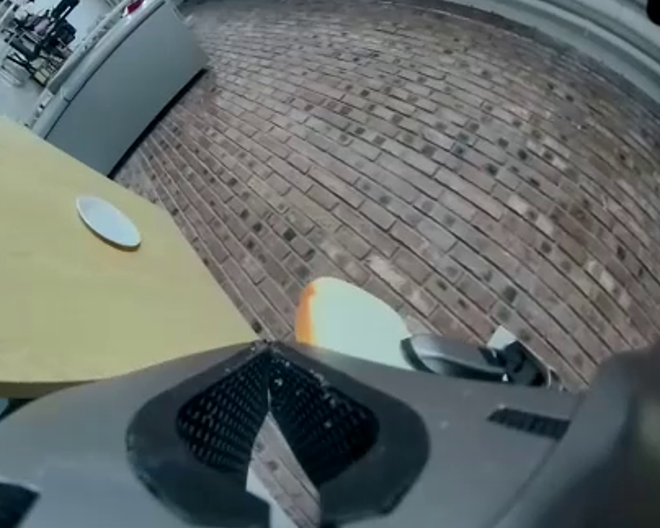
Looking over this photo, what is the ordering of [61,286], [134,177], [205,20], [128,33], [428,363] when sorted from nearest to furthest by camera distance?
[428,363], [61,286], [128,33], [134,177], [205,20]

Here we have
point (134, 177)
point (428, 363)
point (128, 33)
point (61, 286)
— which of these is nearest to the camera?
point (428, 363)

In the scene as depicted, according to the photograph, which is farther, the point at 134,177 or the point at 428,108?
the point at 134,177

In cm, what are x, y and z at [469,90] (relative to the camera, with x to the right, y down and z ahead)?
(59.4, -64.2, 80.6)

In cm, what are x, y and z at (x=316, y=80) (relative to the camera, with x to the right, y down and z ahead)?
(-2.7, -85.9, 97.5)

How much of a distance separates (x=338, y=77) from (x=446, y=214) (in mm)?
784

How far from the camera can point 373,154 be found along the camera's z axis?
0.840 meters

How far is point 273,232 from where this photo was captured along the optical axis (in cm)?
87.0

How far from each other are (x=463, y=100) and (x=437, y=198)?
44.6 centimetres

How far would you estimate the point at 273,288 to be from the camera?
83.2cm

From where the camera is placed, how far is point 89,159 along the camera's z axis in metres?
1.005

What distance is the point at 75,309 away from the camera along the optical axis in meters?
0.204

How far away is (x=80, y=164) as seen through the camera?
41.4cm

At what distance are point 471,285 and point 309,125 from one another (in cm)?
83.2

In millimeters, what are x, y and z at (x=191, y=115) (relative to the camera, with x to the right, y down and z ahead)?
(-813, -898, 1154)

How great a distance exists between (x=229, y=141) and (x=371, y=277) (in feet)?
2.972

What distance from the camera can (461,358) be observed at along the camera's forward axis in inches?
7.17

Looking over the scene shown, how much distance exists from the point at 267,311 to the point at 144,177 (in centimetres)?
116.2

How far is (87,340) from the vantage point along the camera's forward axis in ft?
0.643

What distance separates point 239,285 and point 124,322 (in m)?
0.594

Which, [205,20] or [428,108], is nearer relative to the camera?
[428,108]

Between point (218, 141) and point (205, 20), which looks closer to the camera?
point (218, 141)

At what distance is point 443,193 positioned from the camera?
765 millimetres
